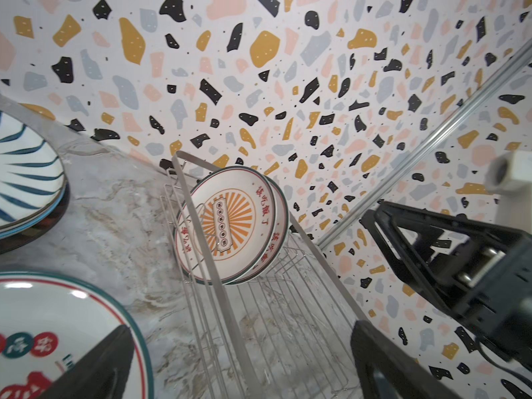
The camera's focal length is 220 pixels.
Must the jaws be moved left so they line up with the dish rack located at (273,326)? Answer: No.
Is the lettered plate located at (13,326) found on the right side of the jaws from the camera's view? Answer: No.
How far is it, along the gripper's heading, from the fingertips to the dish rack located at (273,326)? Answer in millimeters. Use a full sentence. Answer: To be level with the dish rack located at (273,326), the gripper must still advance 213 mm.
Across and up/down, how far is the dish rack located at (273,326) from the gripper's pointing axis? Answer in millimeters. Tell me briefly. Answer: It's 61 mm right and 270 mm down.
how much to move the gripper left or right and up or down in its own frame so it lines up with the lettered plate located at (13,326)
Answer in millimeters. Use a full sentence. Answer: It's 185 mm left and 73 mm down in the gripper's frame.
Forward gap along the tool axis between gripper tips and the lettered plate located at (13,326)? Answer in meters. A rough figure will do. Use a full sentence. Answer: Ignoring sideways offset, the lettered plate located at (13,326) is ahead of the fingertips along the gripper's axis by 0.06 m.
